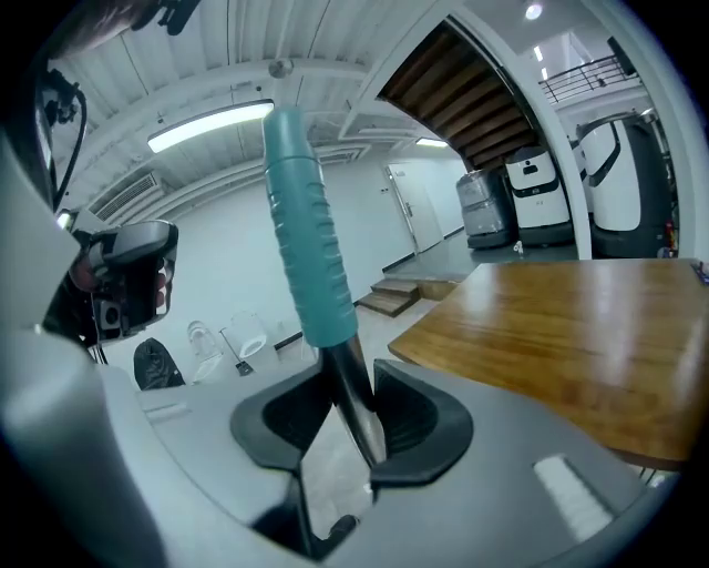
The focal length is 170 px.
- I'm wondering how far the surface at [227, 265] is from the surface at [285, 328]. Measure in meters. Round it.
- ~1.3 m.
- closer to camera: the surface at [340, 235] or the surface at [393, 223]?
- The surface at [340, 235].
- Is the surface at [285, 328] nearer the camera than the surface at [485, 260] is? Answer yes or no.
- No.
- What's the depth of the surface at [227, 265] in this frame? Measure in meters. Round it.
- ~2.0 m.
